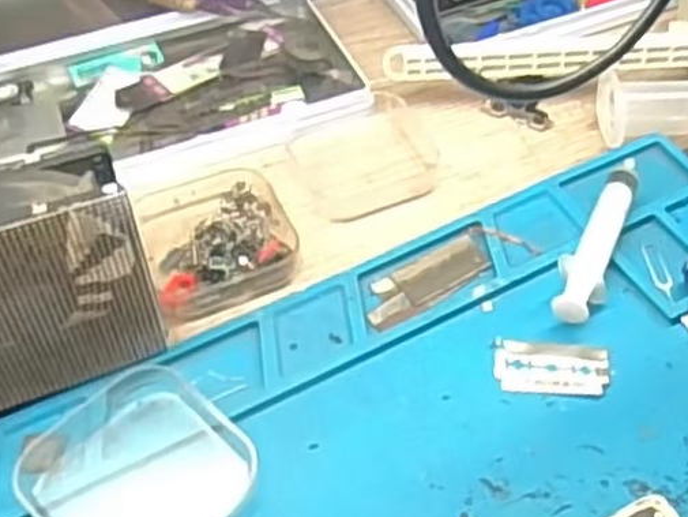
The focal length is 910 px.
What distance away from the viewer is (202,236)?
37.9cm

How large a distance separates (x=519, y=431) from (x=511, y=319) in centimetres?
4.9

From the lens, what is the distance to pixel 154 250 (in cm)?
40.2

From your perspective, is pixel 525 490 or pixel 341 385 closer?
pixel 525 490

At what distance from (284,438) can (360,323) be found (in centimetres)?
5.6

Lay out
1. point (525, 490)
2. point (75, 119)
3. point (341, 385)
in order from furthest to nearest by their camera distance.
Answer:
point (75, 119)
point (341, 385)
point (525, 490)

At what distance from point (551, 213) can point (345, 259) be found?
91 mm

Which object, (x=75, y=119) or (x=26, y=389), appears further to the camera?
(x=75, y=119)

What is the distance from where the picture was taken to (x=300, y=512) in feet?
1.020

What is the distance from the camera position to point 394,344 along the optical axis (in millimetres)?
352

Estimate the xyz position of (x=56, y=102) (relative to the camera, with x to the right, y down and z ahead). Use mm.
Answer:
(-139, -76, 462)

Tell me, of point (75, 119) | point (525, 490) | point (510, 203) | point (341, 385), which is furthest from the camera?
point (75, 119)

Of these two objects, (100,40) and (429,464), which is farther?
(100,40)

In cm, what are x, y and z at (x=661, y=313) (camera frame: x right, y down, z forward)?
(12.7, 2.2, 35.3)

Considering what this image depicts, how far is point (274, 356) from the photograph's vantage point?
34.9 centimetres

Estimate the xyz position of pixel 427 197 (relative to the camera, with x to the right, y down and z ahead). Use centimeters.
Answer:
(3.8, -2.8, 41.2)

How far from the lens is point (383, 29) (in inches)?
19.48

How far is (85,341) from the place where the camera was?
1.108 ft

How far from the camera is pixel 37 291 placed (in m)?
0.309

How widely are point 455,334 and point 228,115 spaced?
0.549 feet

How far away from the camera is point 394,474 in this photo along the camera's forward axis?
1.044 feet

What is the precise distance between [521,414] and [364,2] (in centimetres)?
27.6

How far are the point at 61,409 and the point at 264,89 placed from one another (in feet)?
0.634
